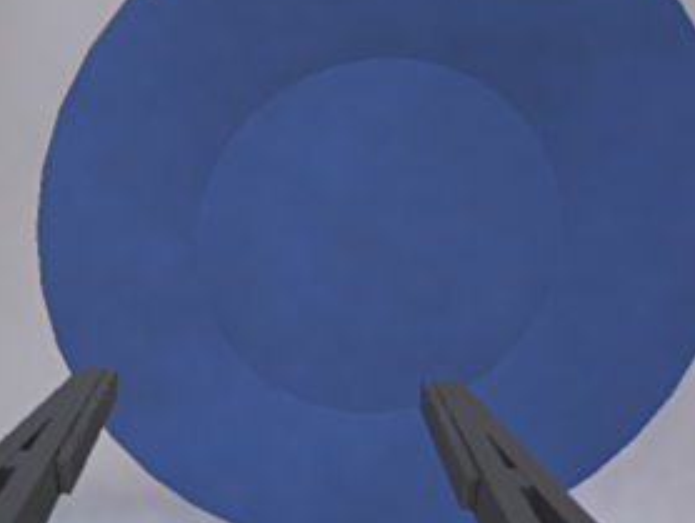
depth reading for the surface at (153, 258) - 14 cm.
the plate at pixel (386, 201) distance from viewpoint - 15 cm.
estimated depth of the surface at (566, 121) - 15 cm.
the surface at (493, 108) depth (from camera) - 15 cm.
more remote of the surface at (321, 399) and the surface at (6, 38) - The surface at (321, 399).
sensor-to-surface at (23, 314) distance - 15 cm.
